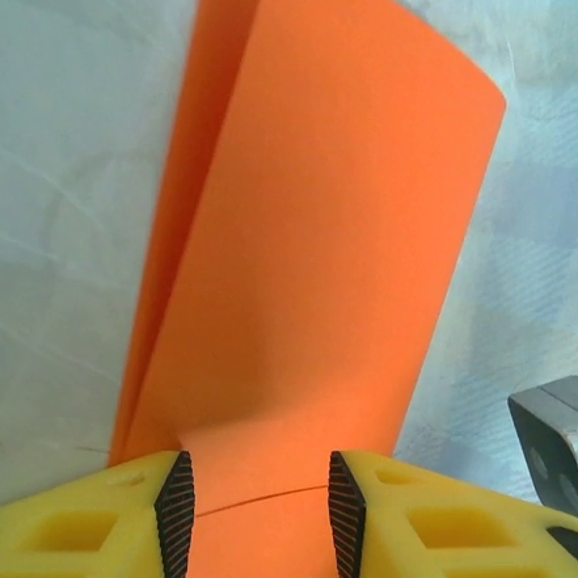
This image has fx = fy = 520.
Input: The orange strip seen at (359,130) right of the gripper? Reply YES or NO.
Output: YES
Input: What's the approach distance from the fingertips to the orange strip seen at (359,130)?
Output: Roughly 0.028 m
